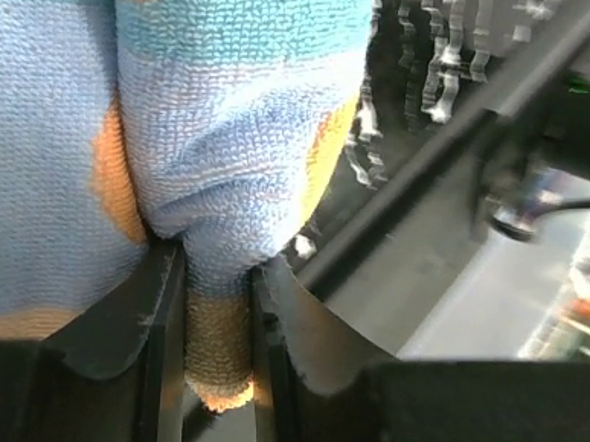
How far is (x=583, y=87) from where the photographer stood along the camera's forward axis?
406 millimetres

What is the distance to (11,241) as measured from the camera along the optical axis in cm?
11.1

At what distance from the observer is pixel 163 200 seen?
118mm

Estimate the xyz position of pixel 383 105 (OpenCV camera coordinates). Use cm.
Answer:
(3.7, -4.9, 25.3)

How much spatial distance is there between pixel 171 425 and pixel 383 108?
18.3cm

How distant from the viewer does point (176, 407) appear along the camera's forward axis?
0.364 ft

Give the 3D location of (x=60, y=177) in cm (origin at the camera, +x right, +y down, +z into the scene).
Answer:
(-4.5, -0.8, 11.1)

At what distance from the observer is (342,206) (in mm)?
263

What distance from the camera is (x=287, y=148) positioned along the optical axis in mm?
116

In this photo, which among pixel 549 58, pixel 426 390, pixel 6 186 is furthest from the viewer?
pixel 549 58

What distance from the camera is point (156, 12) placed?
96 millimetres

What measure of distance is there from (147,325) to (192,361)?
0.050 metres

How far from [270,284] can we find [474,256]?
0.367m

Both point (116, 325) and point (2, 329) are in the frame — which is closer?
point (116, 325)

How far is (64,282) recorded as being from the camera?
0.399 feet

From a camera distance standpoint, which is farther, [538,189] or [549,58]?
[538,189]

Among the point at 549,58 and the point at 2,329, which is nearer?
the point at 2,329

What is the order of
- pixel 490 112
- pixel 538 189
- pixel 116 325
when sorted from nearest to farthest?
pixel 116 325, pixel 490 112, pixel 538 189

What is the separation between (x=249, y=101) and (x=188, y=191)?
22mm

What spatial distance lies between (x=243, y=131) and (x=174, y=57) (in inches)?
0.77

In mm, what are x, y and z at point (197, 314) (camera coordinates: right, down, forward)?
(-21, 20, 129)

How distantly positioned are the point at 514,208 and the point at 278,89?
14.16 inches

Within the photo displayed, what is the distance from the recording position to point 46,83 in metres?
0.102
